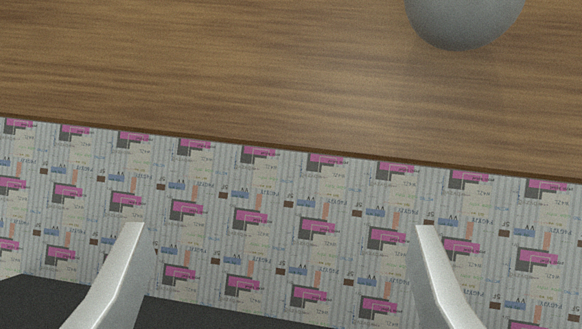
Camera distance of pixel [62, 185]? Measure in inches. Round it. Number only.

39

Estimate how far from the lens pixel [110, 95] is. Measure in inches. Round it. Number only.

7

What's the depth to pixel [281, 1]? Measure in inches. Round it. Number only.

7

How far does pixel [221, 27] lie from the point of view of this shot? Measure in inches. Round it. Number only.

7

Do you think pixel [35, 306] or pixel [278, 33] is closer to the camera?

pixel [278, 33]

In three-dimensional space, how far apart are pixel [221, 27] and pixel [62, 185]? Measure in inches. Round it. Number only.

39

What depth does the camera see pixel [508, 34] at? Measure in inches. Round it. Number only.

6

